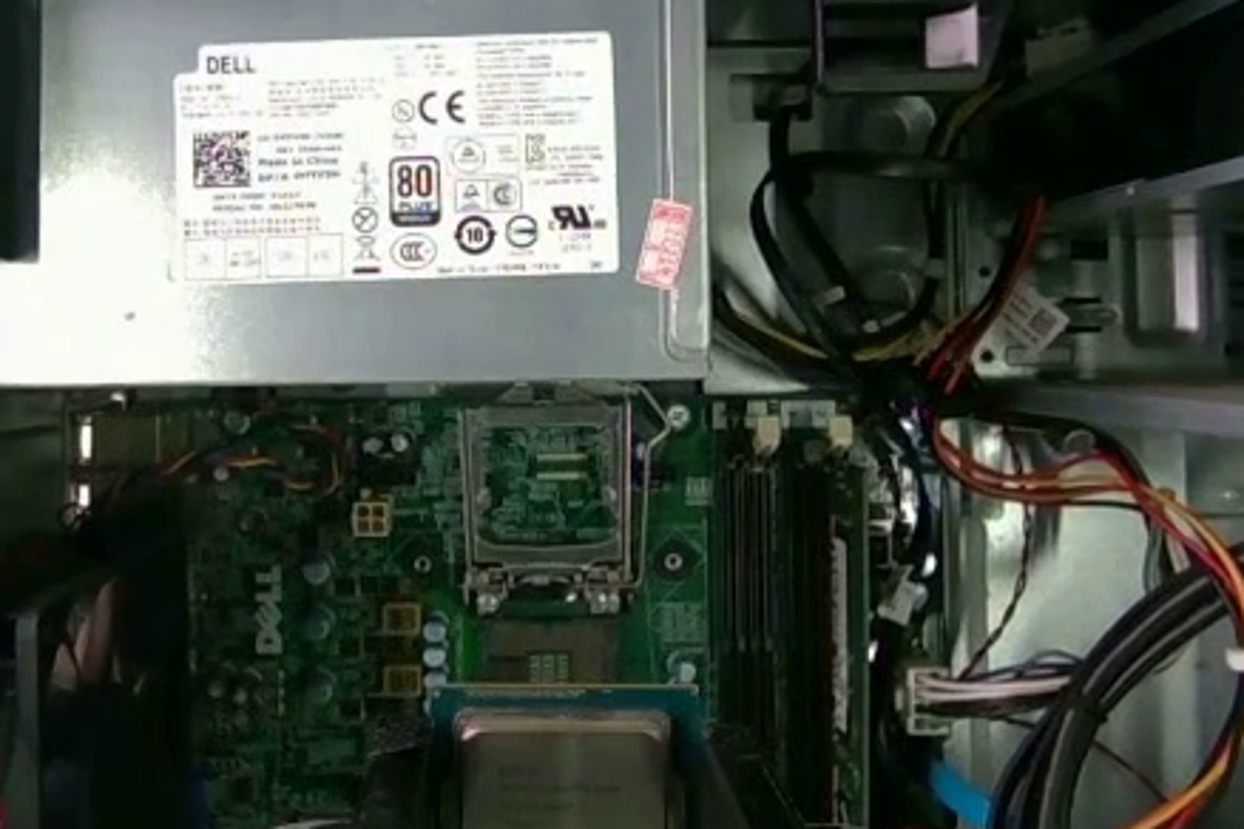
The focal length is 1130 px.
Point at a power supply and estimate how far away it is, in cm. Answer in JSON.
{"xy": [362, 151], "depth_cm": 19.8}
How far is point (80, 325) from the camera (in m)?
0.20
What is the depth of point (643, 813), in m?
0.14
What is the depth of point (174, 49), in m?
0.20
